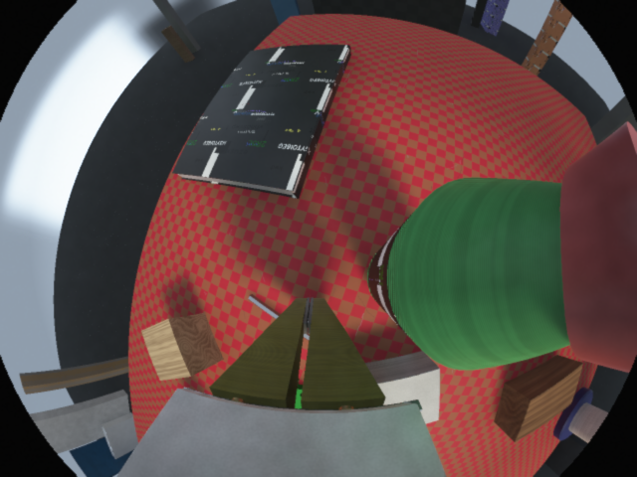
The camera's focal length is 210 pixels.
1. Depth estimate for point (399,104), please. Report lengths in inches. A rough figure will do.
7
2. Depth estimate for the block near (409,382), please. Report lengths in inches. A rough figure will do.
4
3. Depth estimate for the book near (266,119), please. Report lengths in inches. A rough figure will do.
7
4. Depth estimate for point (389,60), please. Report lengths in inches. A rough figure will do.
8
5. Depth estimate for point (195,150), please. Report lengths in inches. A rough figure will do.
8
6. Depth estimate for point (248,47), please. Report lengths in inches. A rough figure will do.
50
